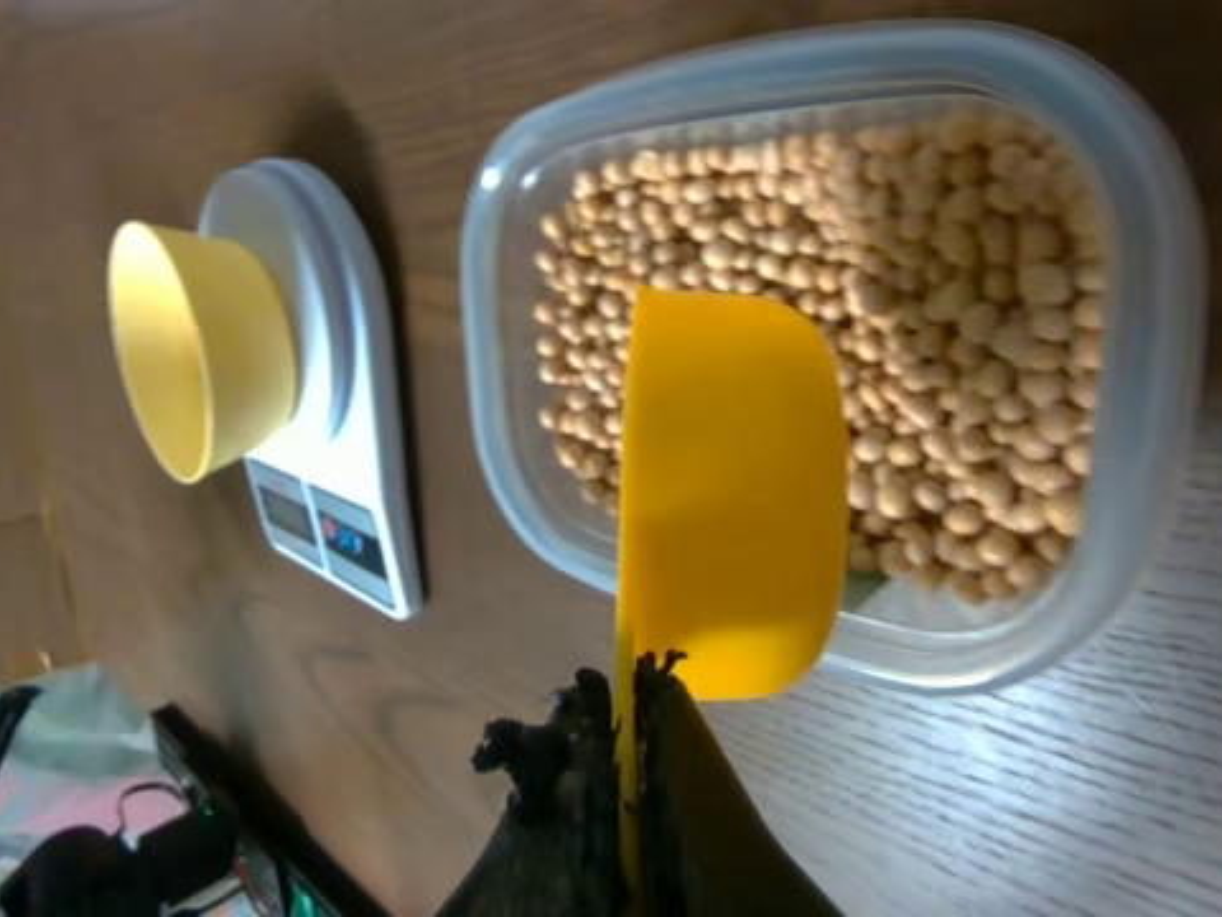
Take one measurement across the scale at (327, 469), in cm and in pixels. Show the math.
Real span ≈ 22.0 cm
Opposite edges: (272, 158), (357, 598)
Span in the image = √((357 - 272)² + (598 - 158)²) = 448 px
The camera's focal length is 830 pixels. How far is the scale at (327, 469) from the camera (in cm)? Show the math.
Distance from the camera = focal length · real span / span in the image = 830 · 22.0 / 448 = 40.8 cm
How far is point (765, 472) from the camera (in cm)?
11.4
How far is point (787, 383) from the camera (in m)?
0.118
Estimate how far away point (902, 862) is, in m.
0.248
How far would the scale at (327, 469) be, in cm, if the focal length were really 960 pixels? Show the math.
Distance from the camera = focal length · real span / span in the image = 960 · 22.0 / 448 = 47.1 cm
